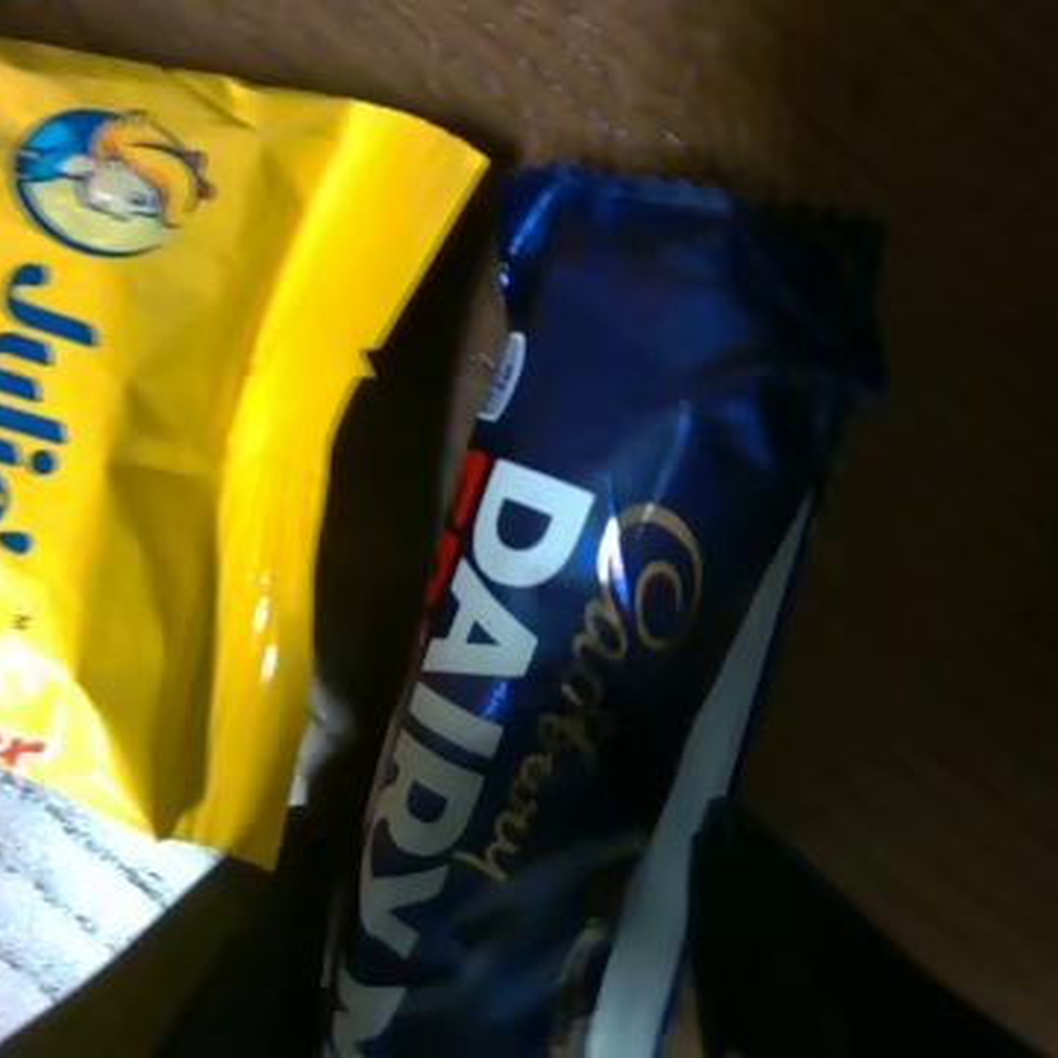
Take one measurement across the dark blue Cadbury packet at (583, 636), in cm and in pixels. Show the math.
Physical span ≈ 2.9 cm
Endpoints: (431, 603), (761, 676)
Apparent span = sqrt((761 - 431)^2 + (676 - 603)^2) = 338 px
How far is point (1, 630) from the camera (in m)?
0.07
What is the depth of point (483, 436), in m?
0.08
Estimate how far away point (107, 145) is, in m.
0.07
